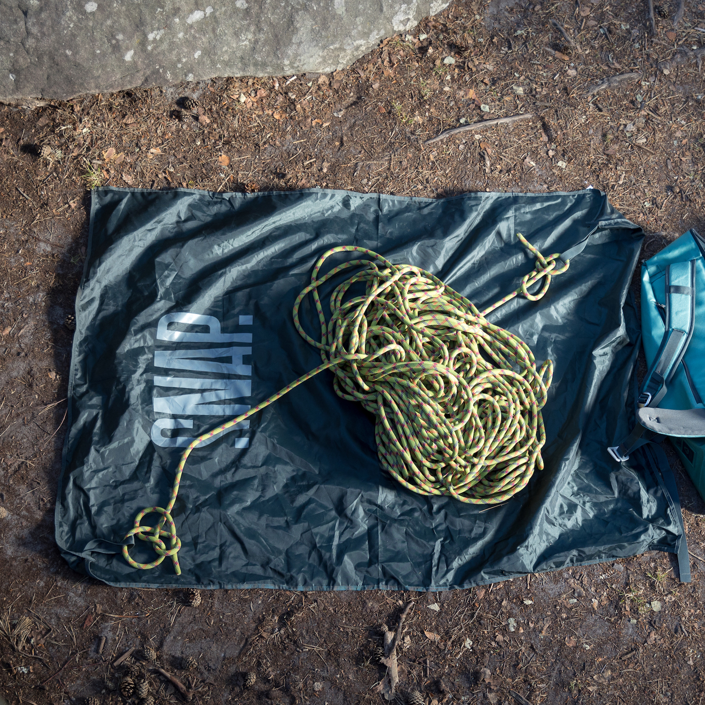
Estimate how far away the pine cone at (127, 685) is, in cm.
205.7
